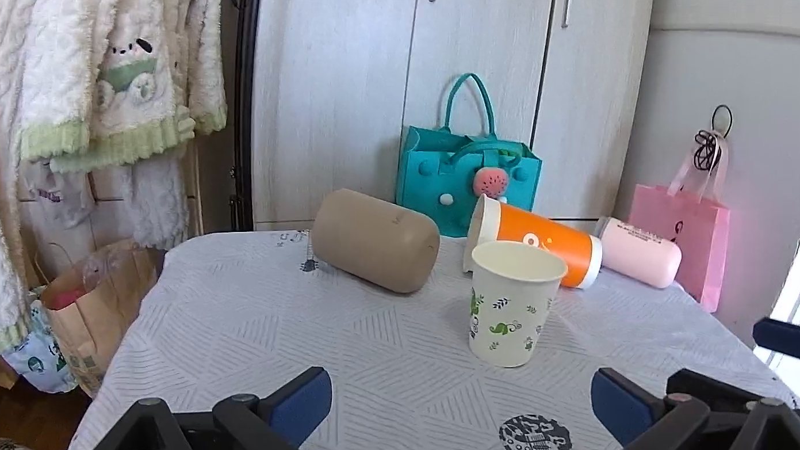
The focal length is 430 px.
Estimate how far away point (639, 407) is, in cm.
10.7
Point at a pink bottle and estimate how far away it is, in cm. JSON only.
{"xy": [635, 252], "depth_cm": 48.2}
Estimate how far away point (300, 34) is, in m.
0.780
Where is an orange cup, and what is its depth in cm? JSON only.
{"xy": [494, 221], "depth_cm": 40.4}
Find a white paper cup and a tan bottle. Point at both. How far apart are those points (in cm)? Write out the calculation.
White paper cup: pixel (513, 317), depth ≈ 29.7 cm
Tan bottle: pixel (382, 242), depth ≈ 36.4 cm
Difference across the image ≈ 11.8 cm
Depth difference = 36.4 − 29.7 = 6.7 cm
Total distance = √(difference across the image² + depth difference²) = √(11.8² + 6.7²) = 13.6 cm
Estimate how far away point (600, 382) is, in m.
0.134
